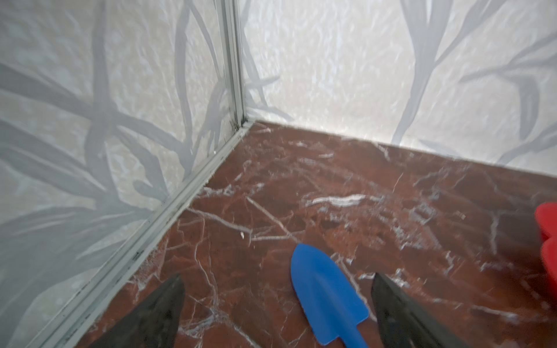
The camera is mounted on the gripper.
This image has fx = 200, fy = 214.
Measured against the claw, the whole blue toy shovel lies right.
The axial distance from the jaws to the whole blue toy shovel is 5.6 cm.
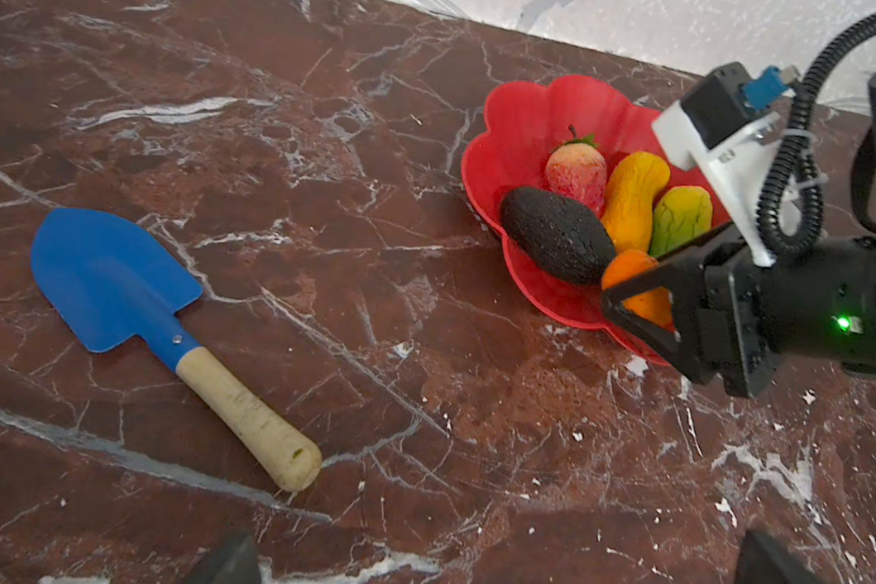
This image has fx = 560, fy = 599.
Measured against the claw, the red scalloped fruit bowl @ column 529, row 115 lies right.
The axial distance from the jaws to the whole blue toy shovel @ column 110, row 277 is 21.0 cm.
